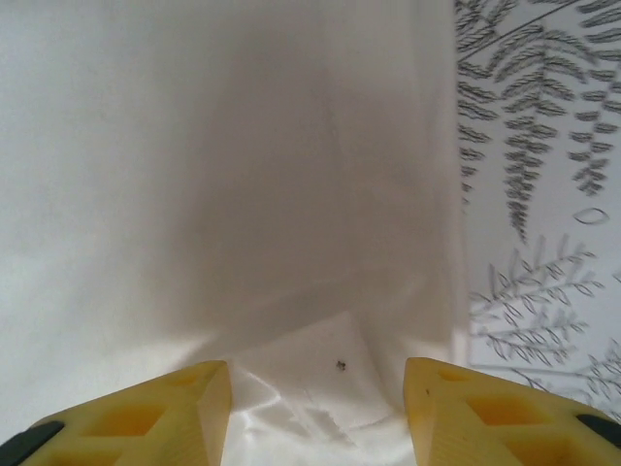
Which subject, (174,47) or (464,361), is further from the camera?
(464,361)

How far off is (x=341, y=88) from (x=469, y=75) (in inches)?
1.29

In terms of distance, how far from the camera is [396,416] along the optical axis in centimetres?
11.4

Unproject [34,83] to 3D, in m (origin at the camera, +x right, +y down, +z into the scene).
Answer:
(-0.067, -0.036, 0.090)

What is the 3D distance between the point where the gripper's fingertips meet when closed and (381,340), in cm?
2.5

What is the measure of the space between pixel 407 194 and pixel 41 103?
94mm

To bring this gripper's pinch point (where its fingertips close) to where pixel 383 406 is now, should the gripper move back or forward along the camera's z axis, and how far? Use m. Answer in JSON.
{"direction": "forward", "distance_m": 0.020}

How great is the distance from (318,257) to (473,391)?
4.9cm

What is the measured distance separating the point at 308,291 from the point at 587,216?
81 mm

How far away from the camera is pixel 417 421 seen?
8.5 centimetres

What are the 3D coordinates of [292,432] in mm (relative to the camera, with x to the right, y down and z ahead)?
(-6, 60, 114)

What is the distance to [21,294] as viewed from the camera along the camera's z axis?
0.329 feet

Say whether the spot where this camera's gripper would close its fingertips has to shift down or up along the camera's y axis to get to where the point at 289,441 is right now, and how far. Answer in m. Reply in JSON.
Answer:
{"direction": "down", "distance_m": 0.028}

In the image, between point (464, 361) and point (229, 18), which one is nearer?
point (229, 18)

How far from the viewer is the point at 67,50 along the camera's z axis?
0.089m

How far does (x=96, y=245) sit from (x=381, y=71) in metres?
0.086

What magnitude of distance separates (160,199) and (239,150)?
2.4 cm

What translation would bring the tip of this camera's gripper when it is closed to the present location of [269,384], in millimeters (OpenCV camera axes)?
(-14, 9, 17)

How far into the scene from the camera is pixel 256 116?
0.094 metres

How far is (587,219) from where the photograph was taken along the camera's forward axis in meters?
0.106

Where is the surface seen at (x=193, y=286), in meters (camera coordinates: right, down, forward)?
(-0.033, 0.015, 0.103)

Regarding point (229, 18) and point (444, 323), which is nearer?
point (229, 18)

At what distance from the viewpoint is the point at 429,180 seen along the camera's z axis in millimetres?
101

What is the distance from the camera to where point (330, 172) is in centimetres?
9.8

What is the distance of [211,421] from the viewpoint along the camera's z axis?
7.8 cm
